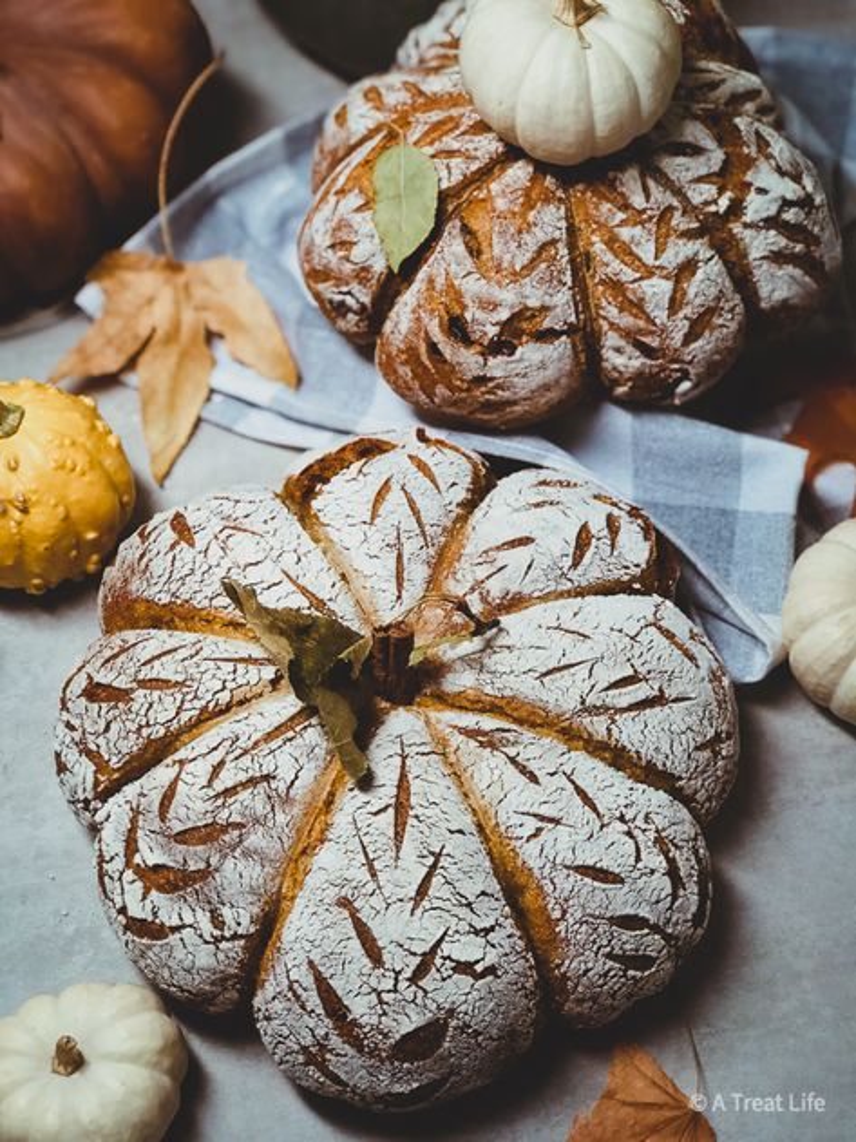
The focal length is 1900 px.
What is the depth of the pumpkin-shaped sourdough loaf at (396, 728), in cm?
61.0
